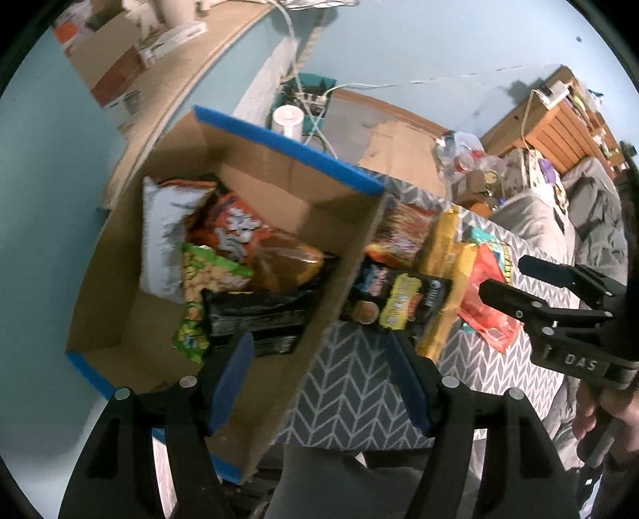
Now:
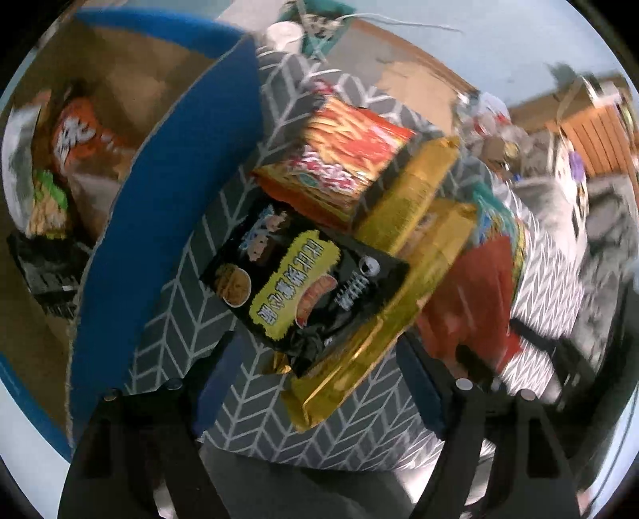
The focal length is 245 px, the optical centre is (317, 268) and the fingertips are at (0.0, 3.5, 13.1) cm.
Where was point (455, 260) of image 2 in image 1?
[470, 275]
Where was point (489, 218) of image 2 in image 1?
[484, 245]
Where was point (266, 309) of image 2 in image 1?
[390, 318]
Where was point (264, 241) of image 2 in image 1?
[379, 284]
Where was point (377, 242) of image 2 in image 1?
[431, 274]
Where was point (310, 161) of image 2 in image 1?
[395, 239]
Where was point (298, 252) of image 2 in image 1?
[399, 285]
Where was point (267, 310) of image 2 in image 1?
[390, 318]
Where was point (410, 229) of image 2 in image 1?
[445, 264]
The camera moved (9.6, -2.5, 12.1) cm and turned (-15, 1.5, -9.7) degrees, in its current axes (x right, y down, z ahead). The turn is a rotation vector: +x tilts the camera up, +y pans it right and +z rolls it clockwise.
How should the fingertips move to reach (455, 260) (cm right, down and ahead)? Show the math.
Match in image 1: (470, 275)
Lens distortion: too large to triangulate
Depth by eye ~ 17.1 cm
Right of the camera ~ 10.8 cm
Down from the camera ~ -0.7 cm
From the fingertips = (right, down, depth) - fingertips = (10.8, -0.7, 17.1) - (0.0, 3.5, 13.1) = (10.8, -4.2, 4.0) cm
Between the fingers? no
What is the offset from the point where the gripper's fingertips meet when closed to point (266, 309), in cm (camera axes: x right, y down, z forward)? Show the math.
Match in image 1: (390, 318)
Lens distortion: small
With the camera's turn undone = (390, 318) rotated by (15, -1.5, 9.7) degrees = (378, 264)
Parallax in x = 378 - 266 = 112 px
Pixels from centre = 378 - 317 = 61 px
Depth = (focal length * move right - pixels from centre * move ahead) / parallax = (245 * 9.6 - 61 * 12.1) / 112 = (2352 - 738.1) / 112 = 1613.9 / 112 = 14.4 cm
Right of the camera = (x - centre x) * depth / focal length = (266 - 317) * 14.4 / 245 = -3.0 cm
Down from the camera = (y - centre y) * depth / focal length = (309 - 268) * 14.4 / 245 = 2.4 cm
From the fingertips = (right, down, depth) - fingertips = (-3.0, 2.4, 14.4) - (0.0, 3.5, 13.1) = (-3.0, -1.1, 1.3) cm
Between the fingers? no
